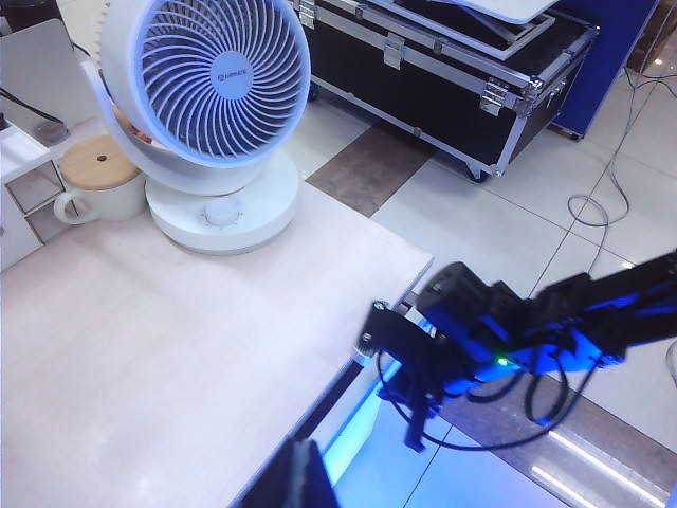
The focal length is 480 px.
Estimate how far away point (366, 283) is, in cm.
63.7
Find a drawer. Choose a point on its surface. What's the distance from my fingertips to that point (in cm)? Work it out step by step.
Where the fingertips would meet: at (300, 448), depth ≈ 9.5 cm
Drawer: at (38, 185), depth ≈ 58.4 cm
Forward = object depth − fingertip depth = 58.4 − 9.5 = 48.9 cm
Right of the fingertips ≈ -36.4 cm
Down from the fingertips ≈ -12.2 cm
Straight-line distance = √(forward² + right² + down²) = √(48.9² + (-36.4)² + (-12.2)²) = 62.2 cm
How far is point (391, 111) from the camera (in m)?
1.946
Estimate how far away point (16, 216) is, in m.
0.576
